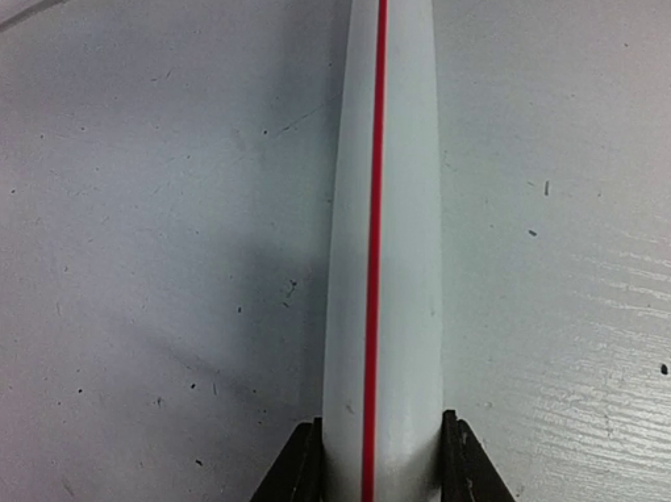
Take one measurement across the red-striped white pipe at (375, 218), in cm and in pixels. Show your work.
Actual size ≈ 2.6 cm
Edge pixels: (333, 217), (439, 220)
Size in pixels = √((439 - 333)² + (220 - 217)²) = 106 px
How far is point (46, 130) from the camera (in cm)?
17.0
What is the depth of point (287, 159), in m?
0.133
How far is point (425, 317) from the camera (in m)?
0.098
